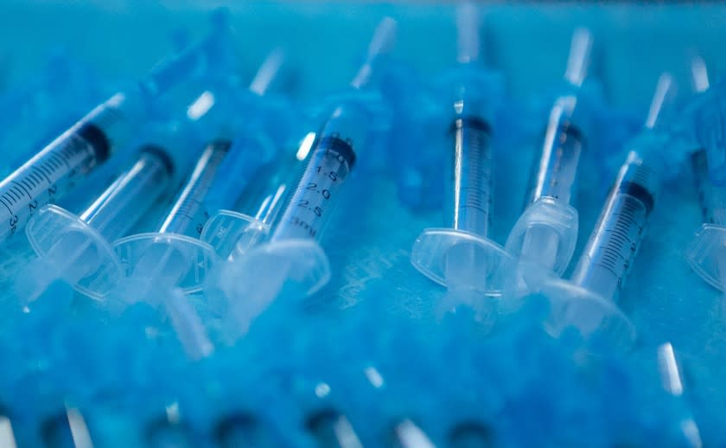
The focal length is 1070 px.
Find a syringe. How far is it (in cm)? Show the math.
Location: (306, 207)
Endpoints: (233, 336), (394, 22)
Span in pixels = sqrt((394 - 233)^2 + (336 - 22)^2) = 353 px
Physical span ≈ 7.2 cm
Distance = focal length * physical span / span in pixels = 1070 * 7.2 / 353 = 21.8 cm
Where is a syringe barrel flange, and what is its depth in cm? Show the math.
Location: (277, 271)
Endpoints: (220, 284), (328, 260)
Span in pixels = sqrt((328 - 220)^2 + (284 - 260)^2) = 111 px
Physical span ≈ 2.1 cm
Distance = focal length * physical span / span in pixels = 1070 * 2.1 / 111 = 20.2 cm
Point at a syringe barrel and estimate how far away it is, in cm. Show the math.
Location: (619, 230)
Endpoints: (595, 292), (645, 164)
Span in pixels = sqrt((645 - 595)^2 + (292 - 164)^2) = 137 px
Physical span ≈ 2.9 cm
Distance = focal length * physical span / span in pixels = 1070 * 2.9 / 137 = 22.6 cm
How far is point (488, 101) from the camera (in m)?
0.25
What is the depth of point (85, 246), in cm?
21.6
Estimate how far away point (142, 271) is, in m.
0.21
